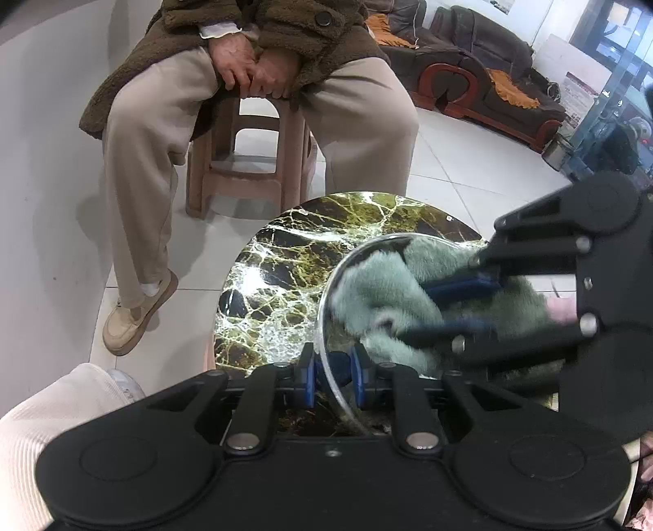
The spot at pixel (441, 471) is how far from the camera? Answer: 5.0 cm
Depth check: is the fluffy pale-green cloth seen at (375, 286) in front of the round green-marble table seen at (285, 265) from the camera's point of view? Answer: Yep
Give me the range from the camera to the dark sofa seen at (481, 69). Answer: 146.1 cm
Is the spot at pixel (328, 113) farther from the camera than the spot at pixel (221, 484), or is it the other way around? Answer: The spot at pixel (328, 113)
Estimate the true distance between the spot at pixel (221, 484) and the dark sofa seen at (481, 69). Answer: 222.4 cm
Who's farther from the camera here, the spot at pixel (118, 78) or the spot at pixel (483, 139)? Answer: The spot at pixel (483, 139)
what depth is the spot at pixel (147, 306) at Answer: 62.4 cm
